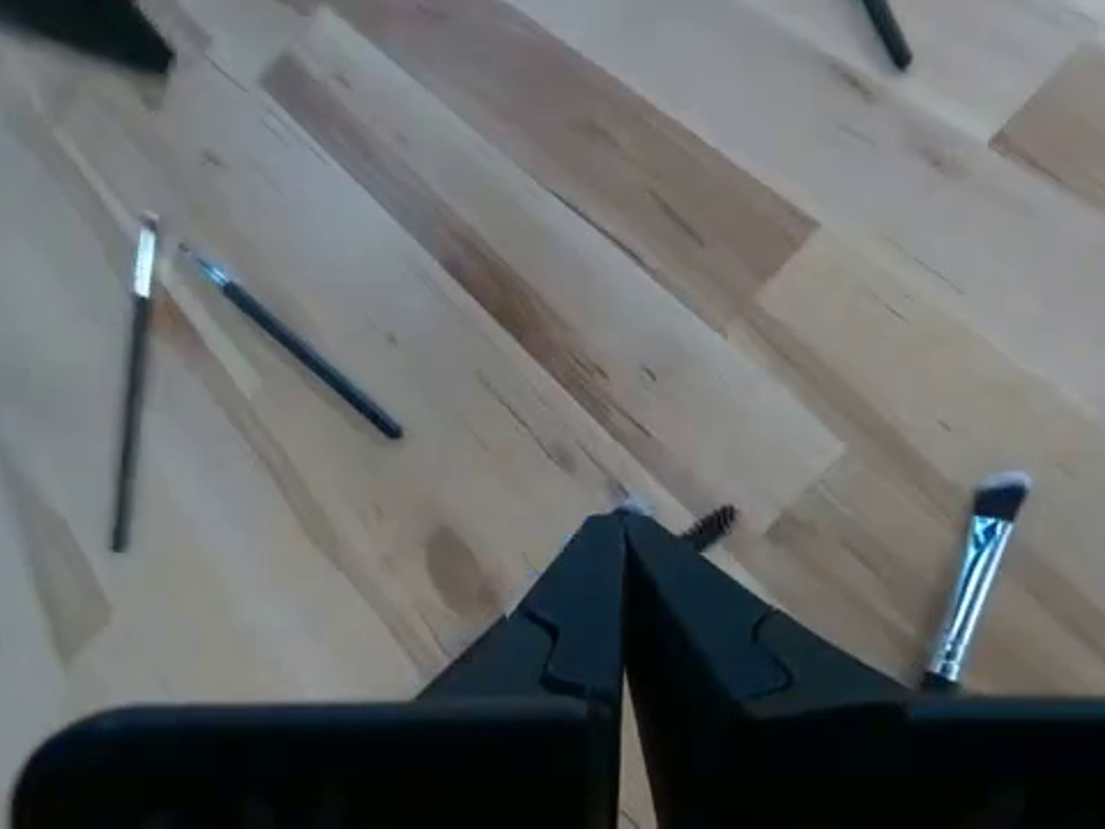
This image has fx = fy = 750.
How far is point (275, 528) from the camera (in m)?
0.265
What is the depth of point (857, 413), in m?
0.206
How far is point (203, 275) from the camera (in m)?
0.304
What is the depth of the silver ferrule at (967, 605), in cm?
18.5
